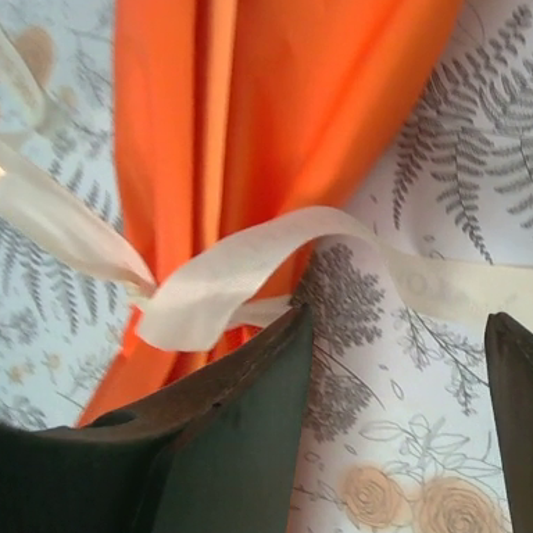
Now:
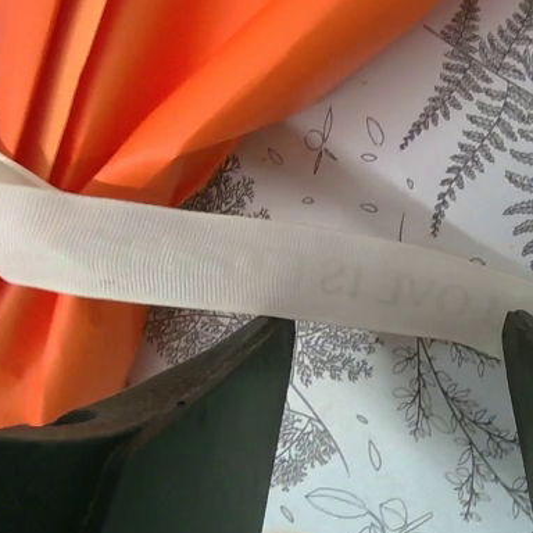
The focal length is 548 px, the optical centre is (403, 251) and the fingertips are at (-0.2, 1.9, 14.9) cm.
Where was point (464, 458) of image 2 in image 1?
[454, 373]
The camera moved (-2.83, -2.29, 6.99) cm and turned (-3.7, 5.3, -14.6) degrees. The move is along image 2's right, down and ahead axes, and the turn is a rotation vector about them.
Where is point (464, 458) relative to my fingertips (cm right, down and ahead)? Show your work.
Match in image 1: (454, 373)
Lens distortion: small
Corrected for the turn = (454, 373) rotated by (3.7, -5.3, 14.6) degrees = (376, 339)
Disparity in y = 339 - 458 = -119 px
Pixels from centre = 339 - 251 = 88 px
Depth = (focal length * move down - pixels from centre * move ahead) / disparity = (548 * (-2.29) - 88 * 6.99) / (-119) = (-1254.92 - 615.12) / (-119) = -1870.04 / (-119) = 15.7 cm
Right of the camera = (x - centre x) * depth / focal length = (464 - 403) * 15.7 / 548 = 1.7 cm
Down from the camera = (y - centre y) * depth / focal length = (458 - 251) * 15.7 / 548 = 5.9 cm
From the fingertips = (right, down, depth) - fingertips = (1.7, 5.9, 15.7) - (-0.2, 1.9, 14.9) = (1.9, 4.0, 0.8) cm
Is that point where the fingertips would close? no
